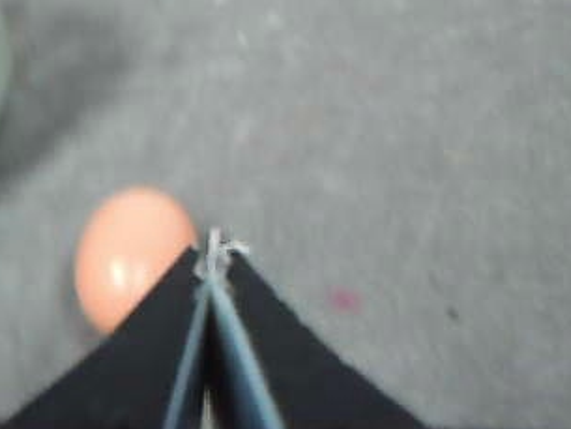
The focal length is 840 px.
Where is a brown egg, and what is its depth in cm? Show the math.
Position in the image: (139, 227)
Opposite edges: (79, 296), (171, 199)
Apparent size = sqrt((171 - 79)^2 + (296 - 199)^2) = 134 px
True size: about 4.6 cm
Distance = focal length * true size / apparent size = 840 * 4.6 / 134 = 28.8 cm
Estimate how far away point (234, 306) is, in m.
0.108
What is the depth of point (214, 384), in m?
0.114
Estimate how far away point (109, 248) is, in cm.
28.6
